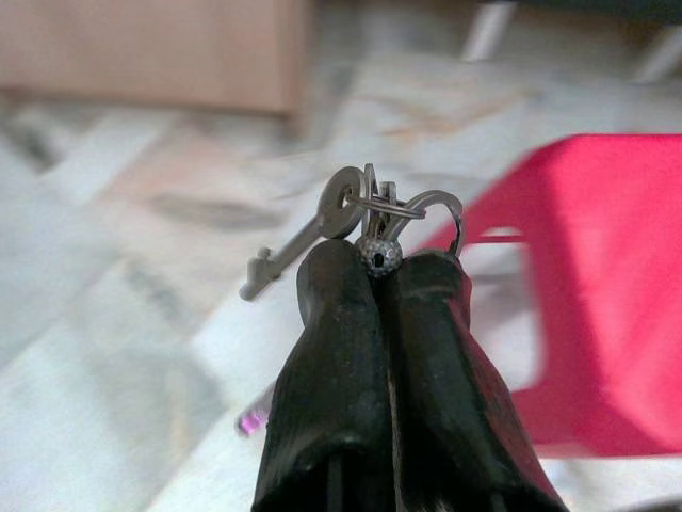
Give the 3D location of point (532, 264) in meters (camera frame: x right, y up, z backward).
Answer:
(0.167, -0.009, -0.378)

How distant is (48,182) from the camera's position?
0.812m

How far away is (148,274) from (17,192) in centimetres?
31.0

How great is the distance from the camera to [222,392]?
0.692m

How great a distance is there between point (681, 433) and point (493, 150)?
682mm

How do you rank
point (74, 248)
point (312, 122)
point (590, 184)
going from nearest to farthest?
point (590, 184), point (74, 248), point (312, 122)

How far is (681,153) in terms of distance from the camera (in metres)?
0.380

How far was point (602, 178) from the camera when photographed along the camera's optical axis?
0.359m

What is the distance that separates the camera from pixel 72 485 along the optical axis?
634 mm

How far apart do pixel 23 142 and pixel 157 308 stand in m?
0.443

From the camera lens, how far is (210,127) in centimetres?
86.4

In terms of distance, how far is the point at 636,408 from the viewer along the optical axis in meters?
0.292

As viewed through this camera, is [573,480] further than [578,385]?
Yes

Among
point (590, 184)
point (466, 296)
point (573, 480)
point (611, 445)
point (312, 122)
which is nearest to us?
point (466, 296)

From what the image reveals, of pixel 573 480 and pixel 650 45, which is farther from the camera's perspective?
pixel 650 45

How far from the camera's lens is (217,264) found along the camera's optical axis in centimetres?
77.7

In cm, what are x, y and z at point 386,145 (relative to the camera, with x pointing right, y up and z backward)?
(8.7, 21.8, -86.6)

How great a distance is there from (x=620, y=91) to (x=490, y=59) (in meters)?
0.300

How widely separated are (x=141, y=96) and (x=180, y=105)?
6.9 centimetres

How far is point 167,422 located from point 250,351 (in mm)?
165

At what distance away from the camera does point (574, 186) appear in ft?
1.166

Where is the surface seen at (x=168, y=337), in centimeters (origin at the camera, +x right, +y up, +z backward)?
(-29.2, -14.0, -71.9)

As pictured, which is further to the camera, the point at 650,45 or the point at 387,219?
the point at 650,45
